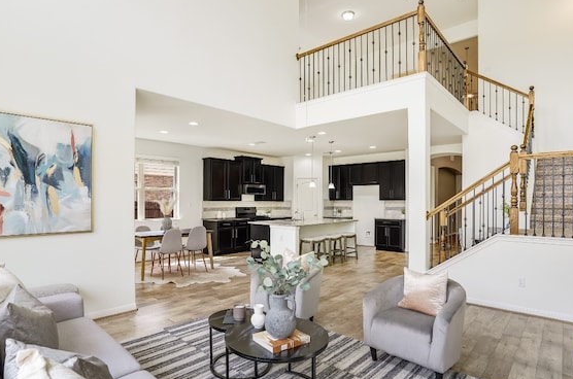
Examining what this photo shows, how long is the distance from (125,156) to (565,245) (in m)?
5.24

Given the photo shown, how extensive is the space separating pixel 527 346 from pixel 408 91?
3.34 metres

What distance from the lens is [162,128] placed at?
6089 millimetres

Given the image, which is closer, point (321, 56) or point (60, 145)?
point (60, 145)

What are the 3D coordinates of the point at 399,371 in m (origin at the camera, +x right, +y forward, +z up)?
(0.91, 2.69, -1.48)

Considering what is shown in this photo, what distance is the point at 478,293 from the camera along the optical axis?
444 centimetres

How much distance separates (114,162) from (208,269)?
126 inches

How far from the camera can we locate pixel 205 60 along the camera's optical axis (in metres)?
4.61

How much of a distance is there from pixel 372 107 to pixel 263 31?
7.29 feet

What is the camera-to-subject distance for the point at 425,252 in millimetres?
4471

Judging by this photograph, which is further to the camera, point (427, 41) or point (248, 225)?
point (248, 225)

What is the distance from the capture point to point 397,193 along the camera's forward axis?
9.11m

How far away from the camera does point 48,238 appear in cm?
325

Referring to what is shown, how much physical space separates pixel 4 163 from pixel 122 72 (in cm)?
156

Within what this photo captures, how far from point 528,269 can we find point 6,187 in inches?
228

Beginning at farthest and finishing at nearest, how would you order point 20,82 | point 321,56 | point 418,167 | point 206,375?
point 321,56 > point 418,167 > point 20,82 > point 206,375

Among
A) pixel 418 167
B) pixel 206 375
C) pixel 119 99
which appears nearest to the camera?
pixel 206 375

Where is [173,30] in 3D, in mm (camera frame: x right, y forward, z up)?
(-1475, 4266, 2071)

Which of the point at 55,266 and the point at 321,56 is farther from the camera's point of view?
the point at 321,56

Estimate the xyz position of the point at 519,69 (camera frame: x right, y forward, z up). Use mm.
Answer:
(4648, 6867, 2393)

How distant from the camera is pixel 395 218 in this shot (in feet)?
29.9

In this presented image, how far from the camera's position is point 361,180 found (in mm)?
9797

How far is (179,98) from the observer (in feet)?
14.2
